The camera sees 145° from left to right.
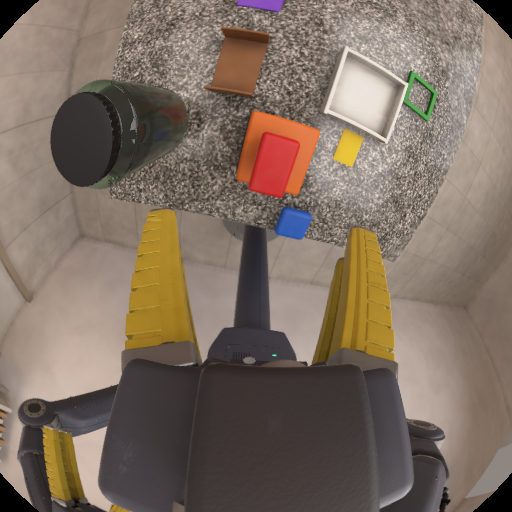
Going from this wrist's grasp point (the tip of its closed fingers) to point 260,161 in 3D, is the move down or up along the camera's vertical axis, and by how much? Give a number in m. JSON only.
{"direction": "up", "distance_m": 0.129}

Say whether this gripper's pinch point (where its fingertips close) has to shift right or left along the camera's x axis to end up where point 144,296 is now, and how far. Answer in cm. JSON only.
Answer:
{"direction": "left", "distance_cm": 4.8}

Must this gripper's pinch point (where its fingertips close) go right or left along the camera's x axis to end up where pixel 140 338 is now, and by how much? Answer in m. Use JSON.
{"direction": "left", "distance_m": 0.043}

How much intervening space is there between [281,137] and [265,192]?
92 mm

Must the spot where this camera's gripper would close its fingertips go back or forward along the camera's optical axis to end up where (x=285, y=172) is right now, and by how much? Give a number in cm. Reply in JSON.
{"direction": "forward", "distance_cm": 14.2}

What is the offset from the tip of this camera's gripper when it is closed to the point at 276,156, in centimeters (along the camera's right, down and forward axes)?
(2.6, -13.5, 12.7)

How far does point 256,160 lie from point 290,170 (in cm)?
5.4

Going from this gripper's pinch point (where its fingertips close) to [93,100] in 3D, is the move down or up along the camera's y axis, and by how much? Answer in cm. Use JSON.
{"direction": "up", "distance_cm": 19.0}

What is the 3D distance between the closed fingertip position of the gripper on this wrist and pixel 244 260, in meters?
0.870

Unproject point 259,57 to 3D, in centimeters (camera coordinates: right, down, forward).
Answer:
(0.8, -43.6, 29.1)

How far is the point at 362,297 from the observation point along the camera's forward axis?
0.260 feet

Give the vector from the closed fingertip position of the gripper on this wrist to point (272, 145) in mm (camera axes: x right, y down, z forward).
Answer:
(19, -148, 116)

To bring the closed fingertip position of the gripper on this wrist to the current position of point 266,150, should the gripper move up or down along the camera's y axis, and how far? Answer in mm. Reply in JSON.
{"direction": "up", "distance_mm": 142}

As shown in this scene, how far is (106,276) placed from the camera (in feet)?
4.750

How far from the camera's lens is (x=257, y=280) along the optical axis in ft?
2.909

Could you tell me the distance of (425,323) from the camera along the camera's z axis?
6.527 feet

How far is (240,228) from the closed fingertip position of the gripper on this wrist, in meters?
1.362

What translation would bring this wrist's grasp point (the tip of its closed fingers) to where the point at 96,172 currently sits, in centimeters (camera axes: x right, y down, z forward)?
(-23.5, -10.8, 6.4)

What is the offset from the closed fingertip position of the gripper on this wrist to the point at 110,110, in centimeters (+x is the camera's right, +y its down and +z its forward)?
(-19.5, -17.8, 2.0)
